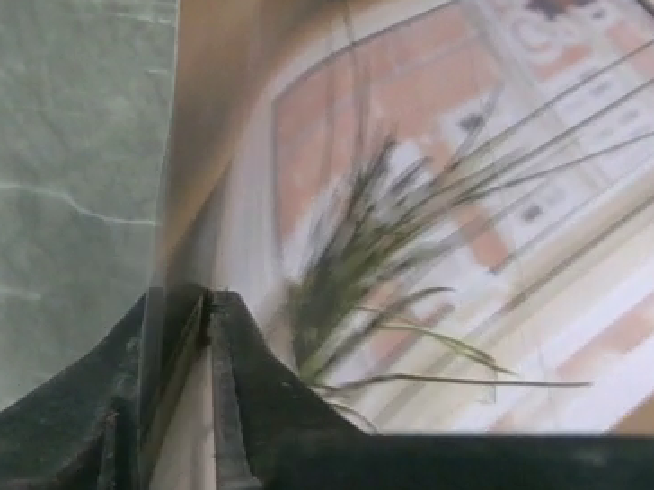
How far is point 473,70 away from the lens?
0.342m

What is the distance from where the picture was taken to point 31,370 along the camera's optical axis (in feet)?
0.940

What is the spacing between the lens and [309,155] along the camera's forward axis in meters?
0.320

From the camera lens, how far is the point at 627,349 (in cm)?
31.3

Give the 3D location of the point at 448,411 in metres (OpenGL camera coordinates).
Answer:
(0.043, -0.061, -0.298)

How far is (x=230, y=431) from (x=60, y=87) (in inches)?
11.03

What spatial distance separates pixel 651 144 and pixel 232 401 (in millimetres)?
297

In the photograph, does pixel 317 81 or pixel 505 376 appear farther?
pixel 317 81

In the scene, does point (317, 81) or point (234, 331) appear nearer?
point (234, 331)

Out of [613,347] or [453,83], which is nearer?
[613,347]

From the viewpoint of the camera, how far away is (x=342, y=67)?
1.094 ft

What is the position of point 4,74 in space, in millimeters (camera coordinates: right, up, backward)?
(-141, 75, -323)

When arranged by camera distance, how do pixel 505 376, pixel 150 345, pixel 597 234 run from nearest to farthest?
1. pixel 150 345
2. pixel 505 376
3. pixel 597 234

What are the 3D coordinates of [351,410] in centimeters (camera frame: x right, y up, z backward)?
(0.8, -6.0, -29.3)

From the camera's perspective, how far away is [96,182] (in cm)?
31.3

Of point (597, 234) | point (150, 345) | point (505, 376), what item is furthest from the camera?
point (597, 234)

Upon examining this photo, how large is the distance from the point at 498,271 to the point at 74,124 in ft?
0.603

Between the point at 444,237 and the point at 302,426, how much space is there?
0.239 m

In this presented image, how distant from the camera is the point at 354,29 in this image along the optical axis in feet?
1.111

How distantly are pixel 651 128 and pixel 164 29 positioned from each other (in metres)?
0.213

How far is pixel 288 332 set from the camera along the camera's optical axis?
11.74 inches

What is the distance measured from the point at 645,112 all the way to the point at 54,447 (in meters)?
0.329

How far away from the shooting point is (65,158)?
31.5 centimetres
